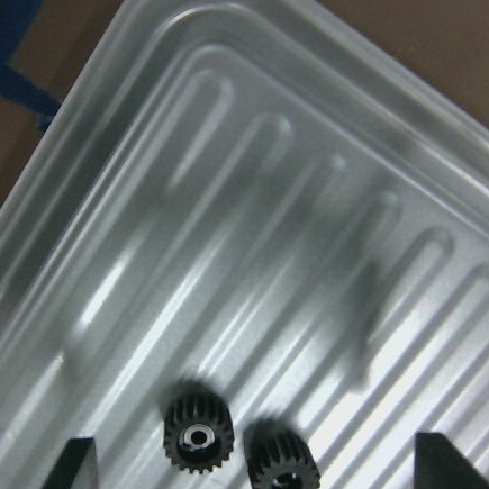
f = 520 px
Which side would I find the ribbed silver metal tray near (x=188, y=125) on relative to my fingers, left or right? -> left
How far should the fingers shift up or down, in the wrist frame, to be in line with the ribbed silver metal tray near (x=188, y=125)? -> 9.6 cm up
